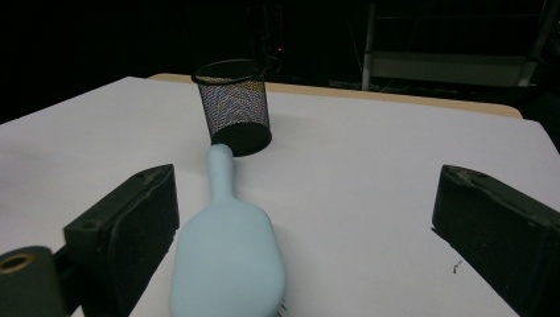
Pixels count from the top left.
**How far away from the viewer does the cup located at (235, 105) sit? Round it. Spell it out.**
Thirteen inches.

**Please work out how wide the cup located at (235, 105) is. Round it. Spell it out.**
Three inches.

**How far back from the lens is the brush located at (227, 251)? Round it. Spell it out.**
Eight inches.

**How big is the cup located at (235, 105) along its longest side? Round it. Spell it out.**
Five inches.

